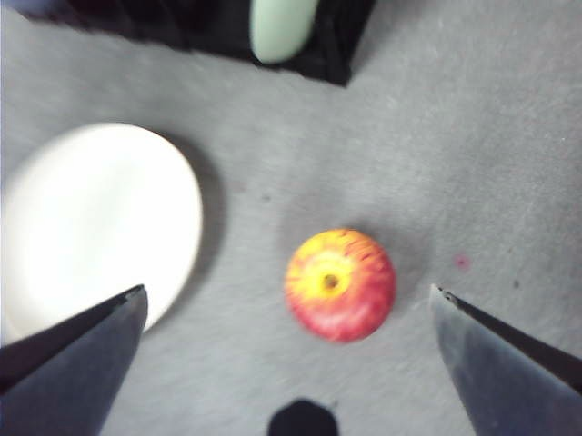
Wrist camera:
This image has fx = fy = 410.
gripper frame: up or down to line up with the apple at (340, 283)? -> down
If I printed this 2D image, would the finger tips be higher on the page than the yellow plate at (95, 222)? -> nope
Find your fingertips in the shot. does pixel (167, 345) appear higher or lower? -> lower
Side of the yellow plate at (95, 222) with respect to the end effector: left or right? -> left
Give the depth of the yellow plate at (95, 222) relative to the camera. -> ~37.5 centimetres
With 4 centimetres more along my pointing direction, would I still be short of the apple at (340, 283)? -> yep
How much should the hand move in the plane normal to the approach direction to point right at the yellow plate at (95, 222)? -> 18.4 centimetres left / 6.8 centimetres down
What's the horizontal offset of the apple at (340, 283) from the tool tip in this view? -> 2.6 centimetres right
